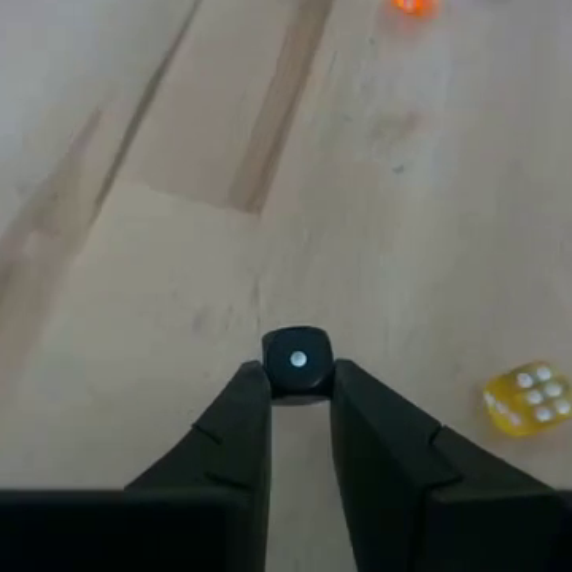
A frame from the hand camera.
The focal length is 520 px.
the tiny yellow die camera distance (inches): 4
